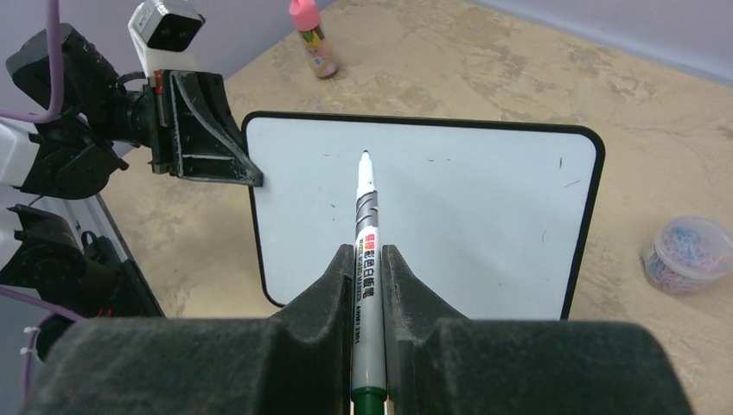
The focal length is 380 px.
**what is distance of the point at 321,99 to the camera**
0.624 meters

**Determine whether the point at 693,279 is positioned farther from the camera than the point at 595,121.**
no

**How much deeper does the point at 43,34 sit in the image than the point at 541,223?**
0.059 meters

